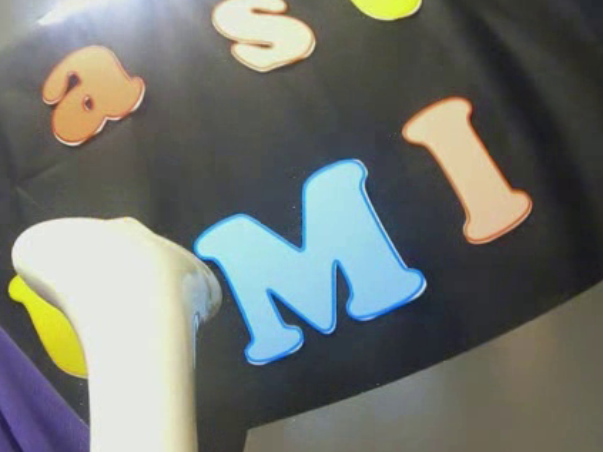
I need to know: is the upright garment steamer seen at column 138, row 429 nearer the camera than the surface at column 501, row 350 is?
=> Yes.
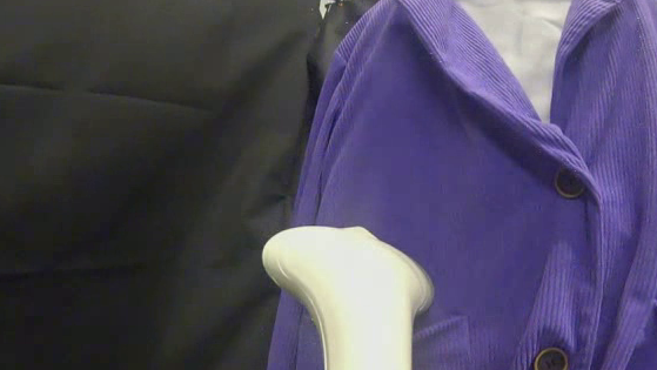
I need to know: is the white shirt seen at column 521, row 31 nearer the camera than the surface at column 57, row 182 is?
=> Yes.
